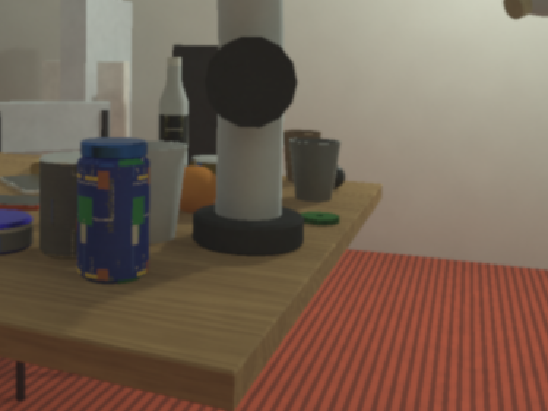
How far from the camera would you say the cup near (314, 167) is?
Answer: Roughly 1038 mm.
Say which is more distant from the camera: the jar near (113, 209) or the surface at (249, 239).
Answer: The surface at (249, 239).
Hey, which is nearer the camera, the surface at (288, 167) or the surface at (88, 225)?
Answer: The surface at (88, 225).
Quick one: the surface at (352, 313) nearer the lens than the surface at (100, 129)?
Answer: Nope.
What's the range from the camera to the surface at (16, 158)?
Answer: Roughly 1391 mm.
